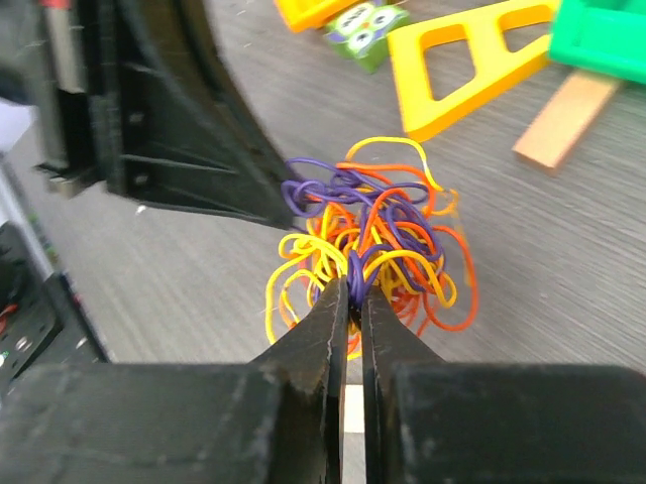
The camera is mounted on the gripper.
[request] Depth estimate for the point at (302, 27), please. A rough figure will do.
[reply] about 36 cm
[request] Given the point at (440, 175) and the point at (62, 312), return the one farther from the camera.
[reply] the point at (62, 312)
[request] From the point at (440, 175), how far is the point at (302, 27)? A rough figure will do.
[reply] about 18 cm
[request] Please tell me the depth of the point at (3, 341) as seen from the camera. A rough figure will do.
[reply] about 44 cm
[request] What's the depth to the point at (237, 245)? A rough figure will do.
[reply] about 34 cm
